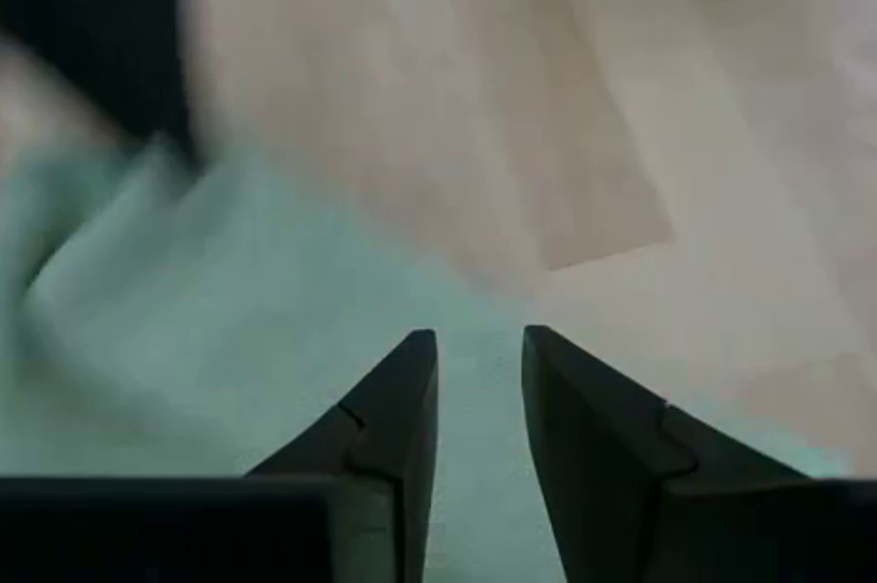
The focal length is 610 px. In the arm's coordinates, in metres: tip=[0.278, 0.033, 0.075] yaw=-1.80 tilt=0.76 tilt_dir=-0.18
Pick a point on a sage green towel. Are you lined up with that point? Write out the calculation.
Sage green towel: pixel (191, 320)
Spot straight below the gripper: (466, 417)
Offset right in the image ~ -0.091 m
Offset up in the image ~ 0.031 m
Image right, in the arm's axes = (cos(yaw), sin(yaw)) = (cos(-1.80), sin(-1.80)) = (-0.227, -0.974)
Image up, in the arm's axes = (-sin(yaw), cos(yaw)) = (0.974, -0.227)
Move = offset right * image right + offset up * image up = -0.091 * (-0.227, -0.974) + 0.031 * (0.974, -0.227) = (0.051, 0.082) m
New position = tip + move = (0.278, 0.033) + (0.051, 0.082) = (0.329, 0.115) m
Length of the move = sqrt(0.051**2 + 0.082**2) = 0.097 m
Lined up (within 0.02 m)? 0.097 >= 0.02, so no
